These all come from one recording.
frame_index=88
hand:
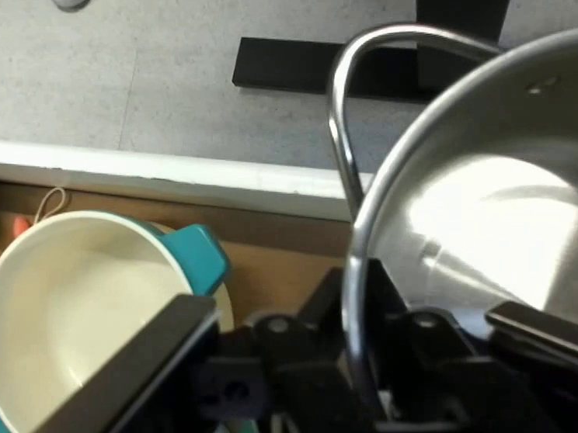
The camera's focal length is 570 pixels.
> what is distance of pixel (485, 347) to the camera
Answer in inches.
About 5.0 inches
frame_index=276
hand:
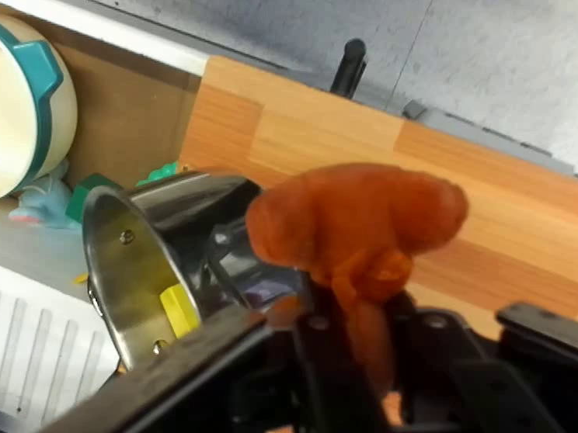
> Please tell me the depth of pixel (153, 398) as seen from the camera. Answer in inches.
About 3.8 inches
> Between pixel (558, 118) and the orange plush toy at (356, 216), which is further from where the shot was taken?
Pixel (558, 118)
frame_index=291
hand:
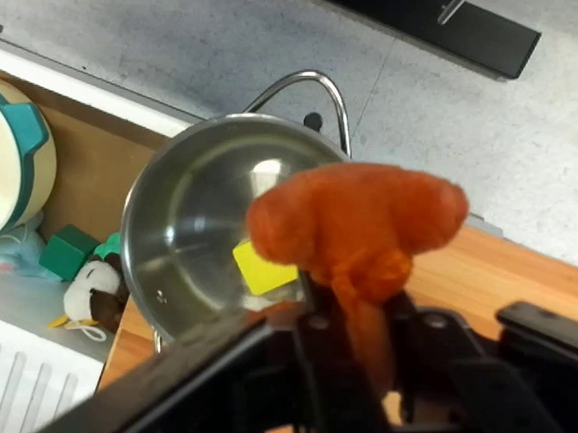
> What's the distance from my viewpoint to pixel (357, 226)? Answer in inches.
About 5.7 inches
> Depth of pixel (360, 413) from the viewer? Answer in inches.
About 3.5 inches
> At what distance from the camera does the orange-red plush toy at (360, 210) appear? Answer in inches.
About 5.8 inches
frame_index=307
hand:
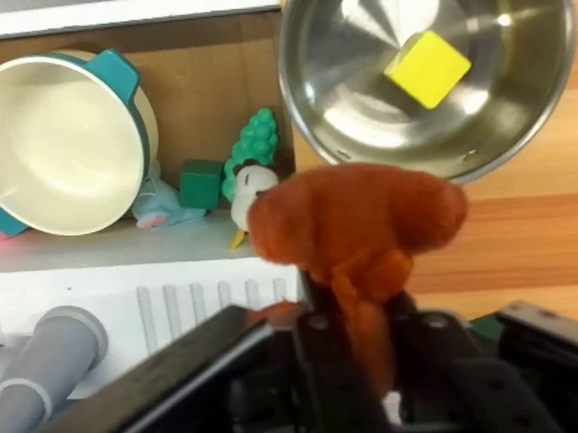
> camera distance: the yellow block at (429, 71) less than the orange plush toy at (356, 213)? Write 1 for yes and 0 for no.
0
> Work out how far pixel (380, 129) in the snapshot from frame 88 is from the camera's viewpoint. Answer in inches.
About 33.8 inches
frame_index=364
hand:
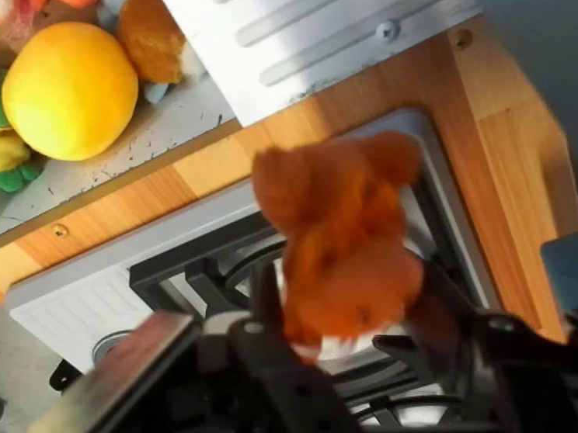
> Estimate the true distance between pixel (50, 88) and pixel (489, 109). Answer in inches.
About 7.1 inches
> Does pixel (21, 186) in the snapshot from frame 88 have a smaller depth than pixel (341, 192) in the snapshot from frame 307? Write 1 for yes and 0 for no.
0
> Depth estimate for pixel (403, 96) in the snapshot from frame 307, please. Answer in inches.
About 13.3 inches
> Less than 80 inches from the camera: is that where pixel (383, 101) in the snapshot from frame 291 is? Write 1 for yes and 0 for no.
1
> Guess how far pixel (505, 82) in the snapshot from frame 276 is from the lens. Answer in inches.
About 34.3 inches
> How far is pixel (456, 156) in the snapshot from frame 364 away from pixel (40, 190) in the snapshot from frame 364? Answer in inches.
About 7.8 inches
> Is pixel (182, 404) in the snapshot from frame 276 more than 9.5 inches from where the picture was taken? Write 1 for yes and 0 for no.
0
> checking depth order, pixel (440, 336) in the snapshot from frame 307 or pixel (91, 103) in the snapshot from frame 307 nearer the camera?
Pixel (440, 336) in the snapshot from frame 307
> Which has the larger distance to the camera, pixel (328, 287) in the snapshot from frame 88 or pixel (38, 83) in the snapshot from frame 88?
Pixel (38, 83) in the snapshot from frame 88
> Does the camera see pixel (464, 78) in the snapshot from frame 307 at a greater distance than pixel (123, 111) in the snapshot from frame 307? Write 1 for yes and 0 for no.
0
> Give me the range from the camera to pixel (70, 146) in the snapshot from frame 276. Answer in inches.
About 16.4 inches
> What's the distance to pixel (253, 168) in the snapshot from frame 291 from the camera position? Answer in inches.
About 13.2 inches
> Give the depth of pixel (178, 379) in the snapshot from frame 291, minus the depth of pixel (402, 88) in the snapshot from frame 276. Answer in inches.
-31.3 inches
